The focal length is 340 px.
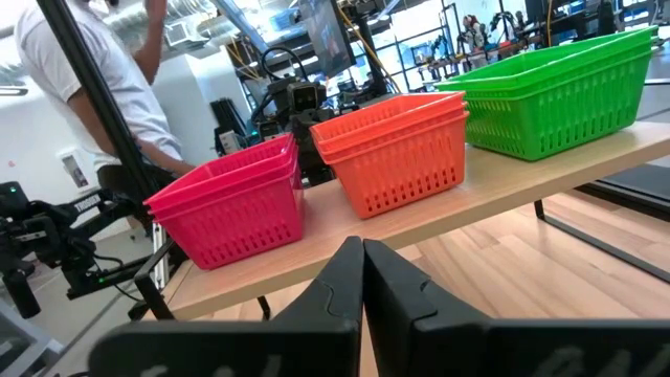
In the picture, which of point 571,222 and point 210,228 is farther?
point 571,222

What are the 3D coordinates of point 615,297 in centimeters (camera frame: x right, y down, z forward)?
(25.7, 9.7, 30.4)

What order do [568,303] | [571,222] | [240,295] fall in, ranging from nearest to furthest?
[240,295]
[568,303]
[571,222]

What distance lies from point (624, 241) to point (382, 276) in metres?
0.425

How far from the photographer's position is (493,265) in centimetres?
40.4

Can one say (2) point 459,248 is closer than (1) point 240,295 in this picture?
No

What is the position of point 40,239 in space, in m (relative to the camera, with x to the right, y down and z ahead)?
(-0.659, 0.110, 0.759)

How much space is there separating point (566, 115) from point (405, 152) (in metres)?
0.131

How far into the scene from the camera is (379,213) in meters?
0.280

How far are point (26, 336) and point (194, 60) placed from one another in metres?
3.431

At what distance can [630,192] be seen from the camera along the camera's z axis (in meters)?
0.428

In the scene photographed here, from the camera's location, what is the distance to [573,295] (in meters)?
0.321

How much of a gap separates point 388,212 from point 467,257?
0.698ft

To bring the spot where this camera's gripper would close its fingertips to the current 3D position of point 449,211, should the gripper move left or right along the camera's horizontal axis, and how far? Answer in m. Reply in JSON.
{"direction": "right", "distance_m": 0.077}

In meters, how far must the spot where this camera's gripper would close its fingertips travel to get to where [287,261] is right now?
0.162

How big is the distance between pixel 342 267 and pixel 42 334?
5.956 ft

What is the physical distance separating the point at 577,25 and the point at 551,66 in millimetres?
3767

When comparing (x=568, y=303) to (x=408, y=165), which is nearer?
(x=408, y=165)

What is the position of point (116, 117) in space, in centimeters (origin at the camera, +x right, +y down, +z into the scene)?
(-42.4, -14.3, 66.4)

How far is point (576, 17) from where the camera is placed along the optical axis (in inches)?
119.43

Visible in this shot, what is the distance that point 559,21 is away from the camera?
122.07 inches

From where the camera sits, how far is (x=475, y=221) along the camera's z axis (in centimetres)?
25.3

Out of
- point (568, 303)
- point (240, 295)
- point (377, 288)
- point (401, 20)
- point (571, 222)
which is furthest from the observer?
point (401, 20)

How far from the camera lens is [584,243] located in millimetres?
387

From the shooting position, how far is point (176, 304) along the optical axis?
25.3cm

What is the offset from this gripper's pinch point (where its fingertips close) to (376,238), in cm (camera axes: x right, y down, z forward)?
(2.2, 1.7, 14.2)

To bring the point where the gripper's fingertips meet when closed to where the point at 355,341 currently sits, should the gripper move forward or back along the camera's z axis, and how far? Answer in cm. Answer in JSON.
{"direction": "back", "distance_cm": 7.3}
